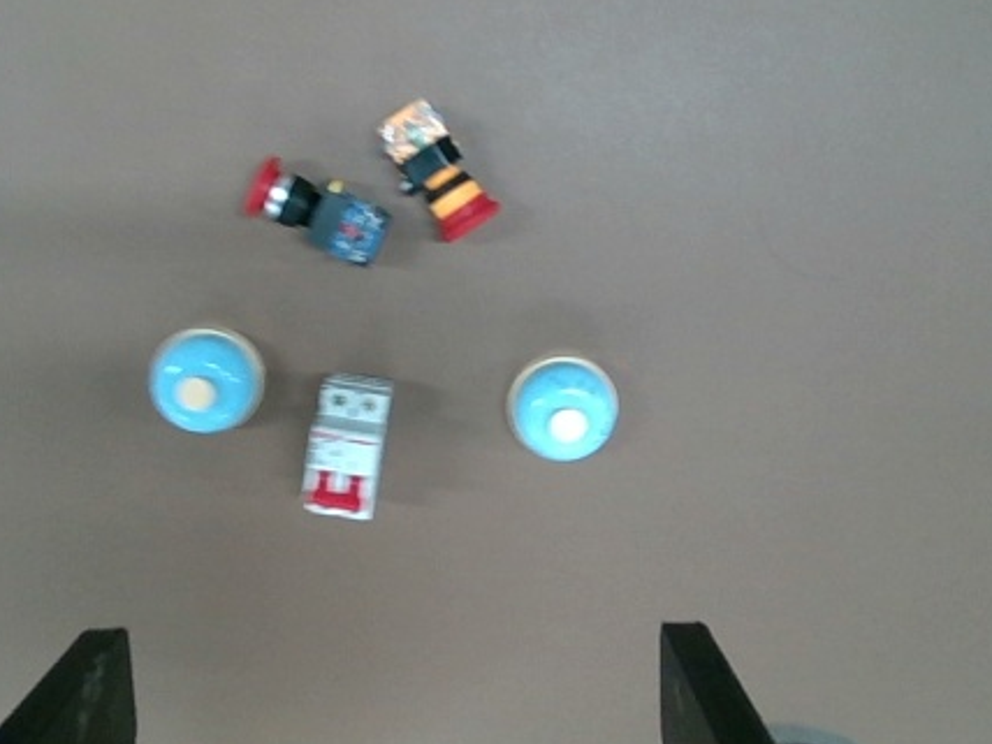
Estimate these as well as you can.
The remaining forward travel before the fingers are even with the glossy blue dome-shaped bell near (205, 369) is 35.1 centimetres.
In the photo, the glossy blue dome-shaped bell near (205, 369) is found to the left of the gripper.
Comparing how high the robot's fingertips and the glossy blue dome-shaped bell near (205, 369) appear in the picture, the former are lower.
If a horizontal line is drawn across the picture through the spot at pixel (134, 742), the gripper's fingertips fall above it.
